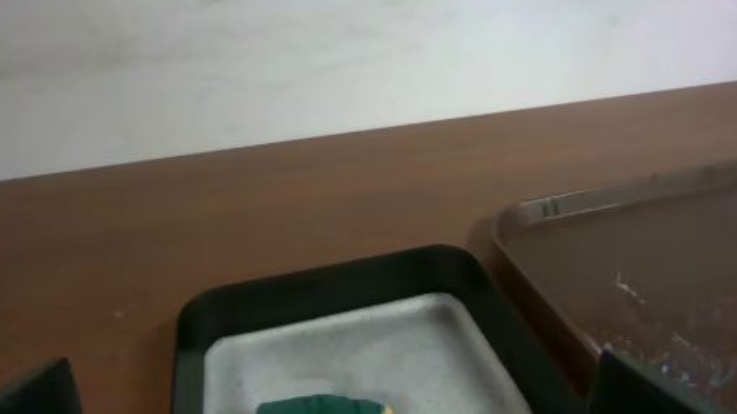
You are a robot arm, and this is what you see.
Query: Guess how far the spot at 31,276 is from the lens.
Result: Judging by eye, the spot at 31,276 is 413 mm from the camera.
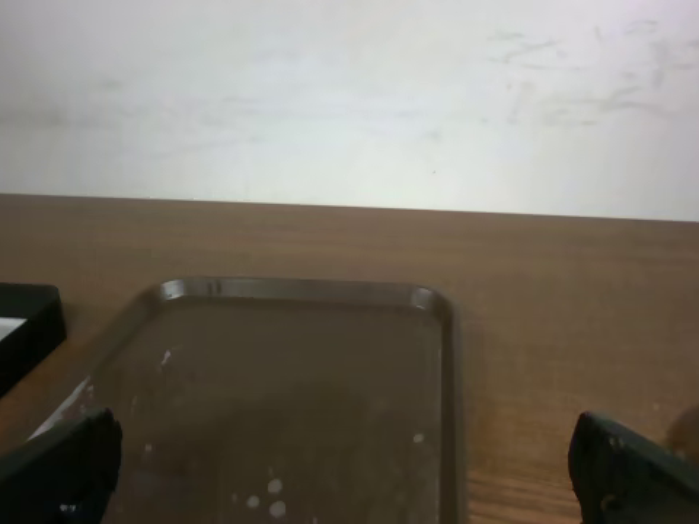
Query: Guess how far the spot at 476,204 is from the lens.
Result: Judging by eye, the spot at 476,204 is 621 mm from the camera.
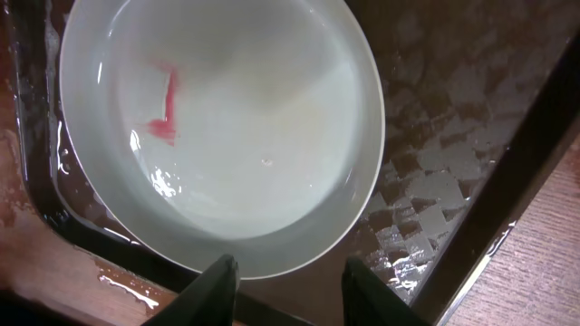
Query: Guess how far the spot at 359,64 is from the lens.
Result: Judging by eye, the spot at 359,64 is 149 mm from the camera.
